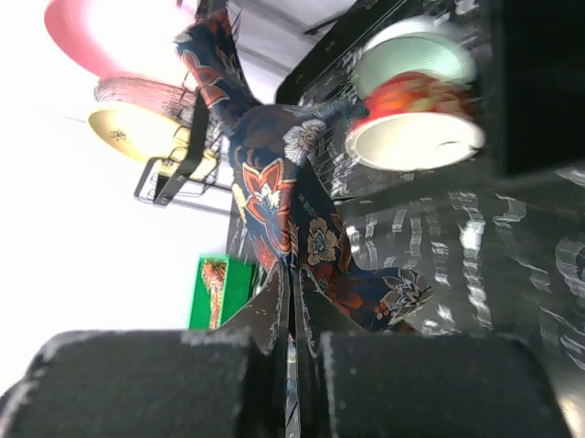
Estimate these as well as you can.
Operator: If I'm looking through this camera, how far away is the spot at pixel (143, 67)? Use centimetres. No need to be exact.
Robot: 38
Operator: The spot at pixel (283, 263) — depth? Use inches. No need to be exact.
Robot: 5
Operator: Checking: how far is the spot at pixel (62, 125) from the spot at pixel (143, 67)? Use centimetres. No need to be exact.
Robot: 62
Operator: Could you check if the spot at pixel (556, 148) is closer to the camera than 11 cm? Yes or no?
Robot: No
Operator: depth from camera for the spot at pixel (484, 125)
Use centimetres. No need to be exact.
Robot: 26
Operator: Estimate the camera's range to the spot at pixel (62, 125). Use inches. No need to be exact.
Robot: 33
